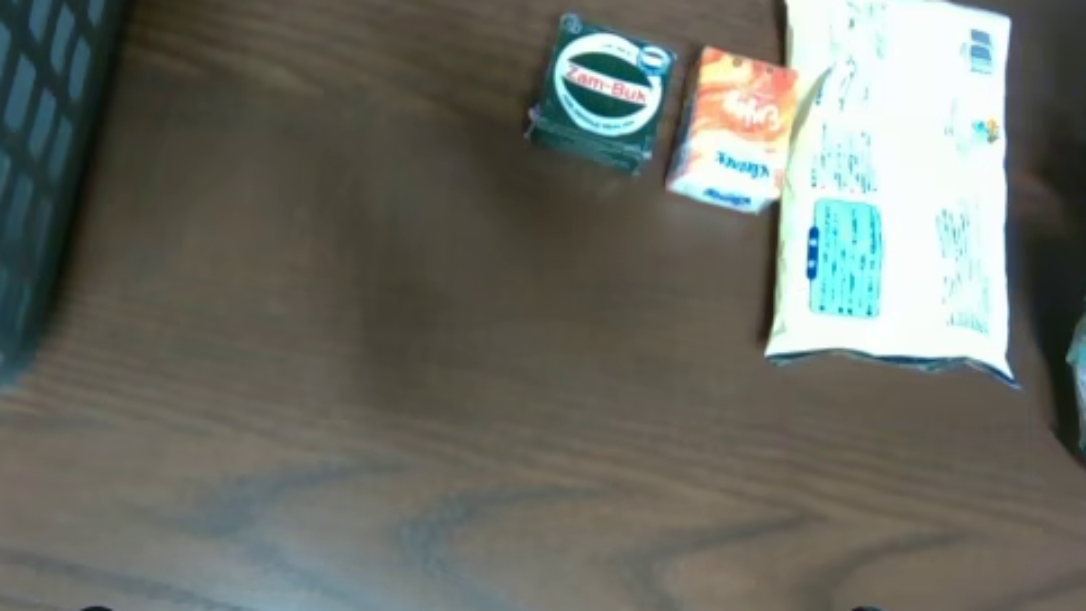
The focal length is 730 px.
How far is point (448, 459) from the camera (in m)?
0.354
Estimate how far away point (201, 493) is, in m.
0.339
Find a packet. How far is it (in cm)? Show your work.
Pixel: (896, 194)
Edges: (787, 177), (1005, 188)
Size in pixels = √((1005 − 787)² + (188 − 177)²) = 218 px
Actual size ≈ 11.6 cm
Distance = focal length × actual size / size in pixels = 730 × 11.6 / 218 = 38.8 cm
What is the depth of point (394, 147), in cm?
37.2
